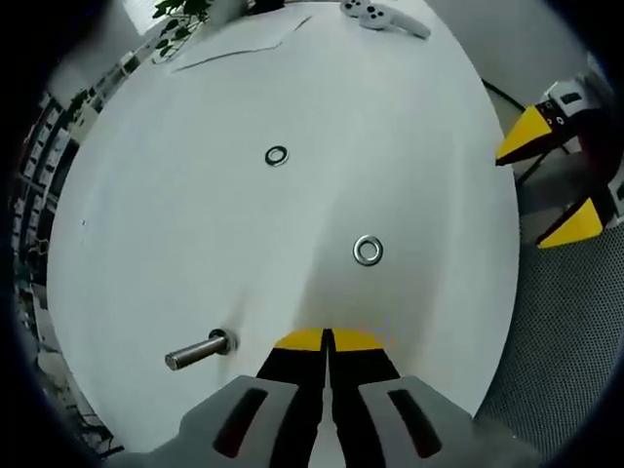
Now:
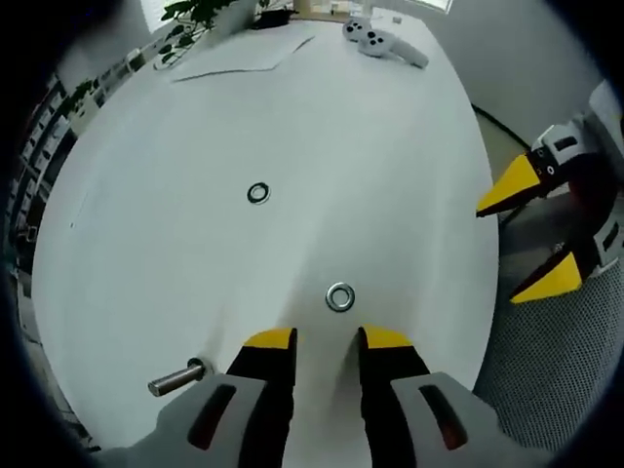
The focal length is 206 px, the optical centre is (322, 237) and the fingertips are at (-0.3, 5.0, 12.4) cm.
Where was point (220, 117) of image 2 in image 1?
[228, 94]
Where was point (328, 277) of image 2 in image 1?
[353, 231]
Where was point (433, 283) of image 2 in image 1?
[457, 234]
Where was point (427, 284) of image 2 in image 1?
[452, 235]
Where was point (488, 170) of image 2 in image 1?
[499, 127]
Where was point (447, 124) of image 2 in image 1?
[454, 87]
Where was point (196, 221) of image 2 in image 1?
[213, 190]
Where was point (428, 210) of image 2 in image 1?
[446, 163]
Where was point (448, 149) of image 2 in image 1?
[457, 109]
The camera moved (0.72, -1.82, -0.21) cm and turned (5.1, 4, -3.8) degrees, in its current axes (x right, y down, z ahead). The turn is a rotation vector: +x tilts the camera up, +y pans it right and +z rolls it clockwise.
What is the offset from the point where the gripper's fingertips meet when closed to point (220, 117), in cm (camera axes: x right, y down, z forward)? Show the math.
Same point in image 1: (228, 94)
Lens distortion: too large to triangulate
Depth: about 19.1 cm
Right of the camera: about -12.0 cm
Down from the camera: about -14.1 cm
From the fingertips = (right, down, depth) - fingertips = (-12.0, -14.1, 19.1) - (-0.3, 5.0, 12.4) = (-11.7, -19.1, 6.7) cm
Between the fingers? no
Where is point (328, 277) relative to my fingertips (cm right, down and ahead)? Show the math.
Same point in image 1: (353, 231)
Lens distortion: small
Corrected for the turn = (353, 231) rotated by (-5.1, -4, 3.8) degrees = (338, 251)
Disparity in y = 251 - 277 = -26 px
Pixels from centre = 251 - 237 = 14 px
Depth = (focal length * move down - pixels from centre * move ahead) / disparity = (206 * (-1.82) - 14 * (-0.21)) / (-26) = (-374.92 - (-2.94)) / (-26) = -371.98 / (-26) = 14.3 cm
Right of the camera = (x - centre x) * depth / focal length = (328 - 322) * 14.3 / 206 = 0.4 cm
Down from the camera = (y - centre y) * depth / focal length = (277 - 237) * 14.3 / 206 = 2.8 cm
From the fingertips = (right, down, depth) - fingertips = (0.4, 2.8, 14.3) - (-0.3, 5.0, 12.4) = (0.7, -2.2, 1.9) cm
Between the fingers? no
